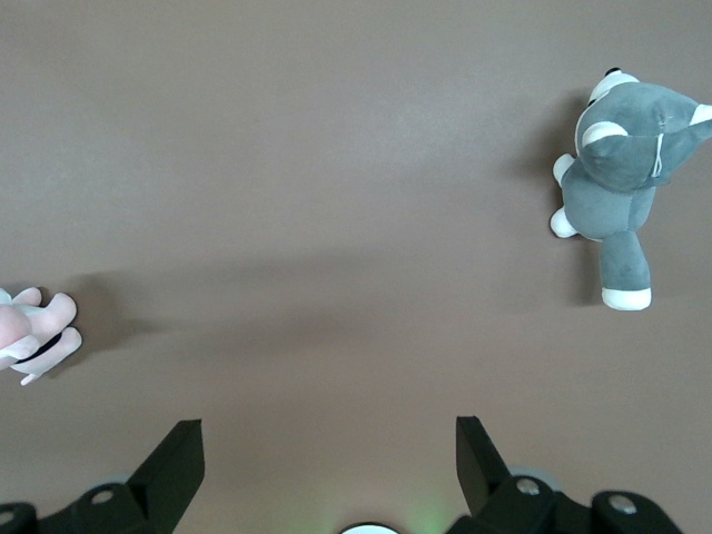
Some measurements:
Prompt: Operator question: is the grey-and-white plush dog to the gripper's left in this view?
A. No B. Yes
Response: A

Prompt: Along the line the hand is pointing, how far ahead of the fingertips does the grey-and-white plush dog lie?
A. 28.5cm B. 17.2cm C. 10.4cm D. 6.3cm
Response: A

